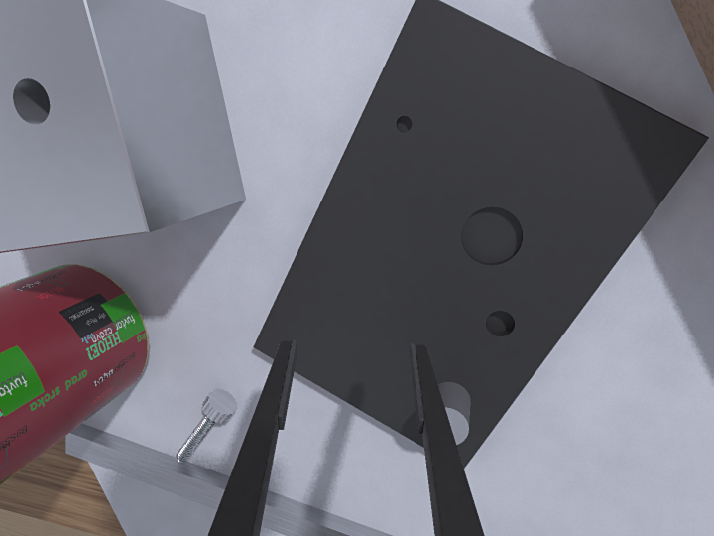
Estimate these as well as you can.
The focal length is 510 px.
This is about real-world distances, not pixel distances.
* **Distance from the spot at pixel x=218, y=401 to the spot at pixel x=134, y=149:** 0.124 m
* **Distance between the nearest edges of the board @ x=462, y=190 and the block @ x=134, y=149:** 0.030 m
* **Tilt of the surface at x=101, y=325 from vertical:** 0 degrees
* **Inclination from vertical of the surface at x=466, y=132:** 90 degrees
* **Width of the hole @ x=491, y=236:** 0.021 m
